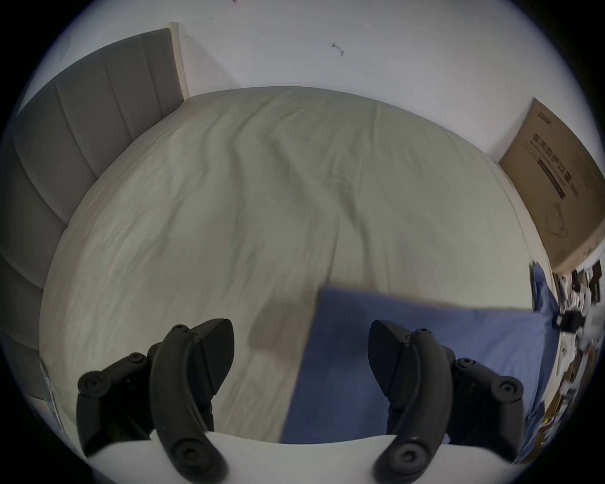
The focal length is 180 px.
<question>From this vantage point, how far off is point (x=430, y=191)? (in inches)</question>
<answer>Approx. 8.4 in.</answer>
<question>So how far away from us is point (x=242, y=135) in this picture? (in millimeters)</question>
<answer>Approx. 248 mm.</answer>
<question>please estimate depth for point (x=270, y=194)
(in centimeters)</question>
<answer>Approx. 18.2 cm.</answer>
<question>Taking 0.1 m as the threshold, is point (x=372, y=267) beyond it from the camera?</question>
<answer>Yes.</answer>
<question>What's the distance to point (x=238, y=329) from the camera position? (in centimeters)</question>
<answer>Approx. 11.6 cm.</answer>
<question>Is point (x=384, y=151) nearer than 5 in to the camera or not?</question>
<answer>No.</answer>
